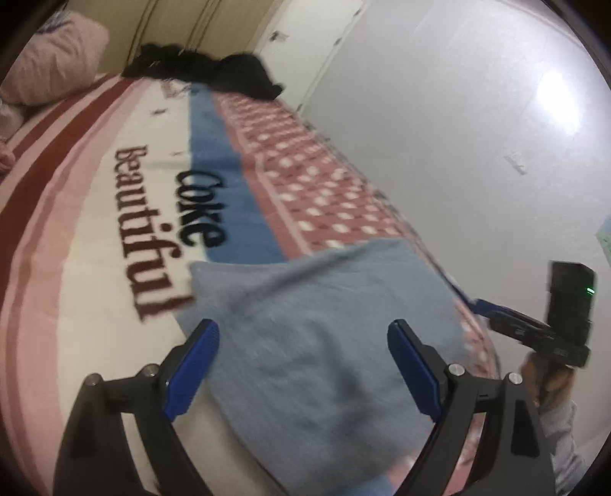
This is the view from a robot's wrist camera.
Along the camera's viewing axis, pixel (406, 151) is 1.55 m out.
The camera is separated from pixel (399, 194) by 1.66 m.
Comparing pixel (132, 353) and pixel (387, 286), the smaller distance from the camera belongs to pixel (132, 353).
